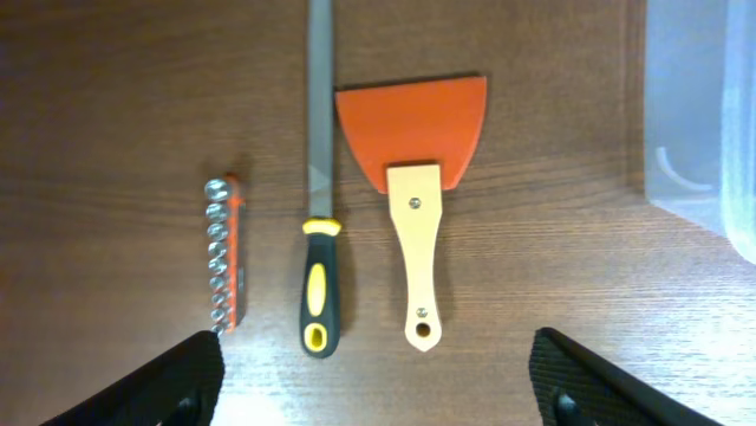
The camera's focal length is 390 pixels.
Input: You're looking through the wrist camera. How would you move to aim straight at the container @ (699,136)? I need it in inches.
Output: 7.6 inches right, 0.5 inches up
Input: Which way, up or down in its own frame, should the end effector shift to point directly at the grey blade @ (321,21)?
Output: up
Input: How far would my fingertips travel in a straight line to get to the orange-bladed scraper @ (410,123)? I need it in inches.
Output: 7.2 inches
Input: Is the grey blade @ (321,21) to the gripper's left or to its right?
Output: left
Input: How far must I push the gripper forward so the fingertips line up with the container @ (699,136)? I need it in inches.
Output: 6.2 inches
